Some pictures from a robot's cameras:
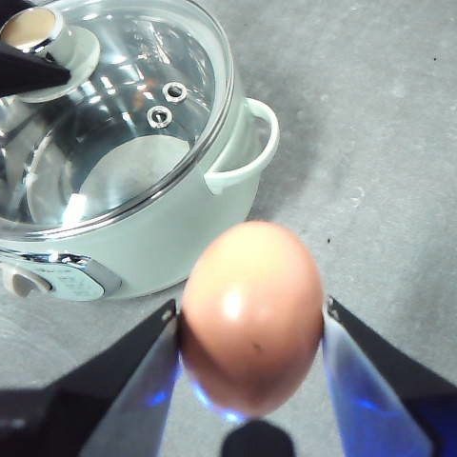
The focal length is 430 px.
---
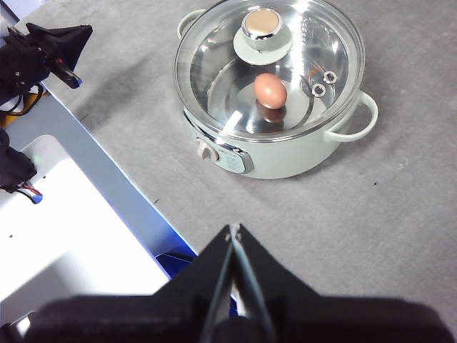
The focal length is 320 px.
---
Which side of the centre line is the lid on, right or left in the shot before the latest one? left
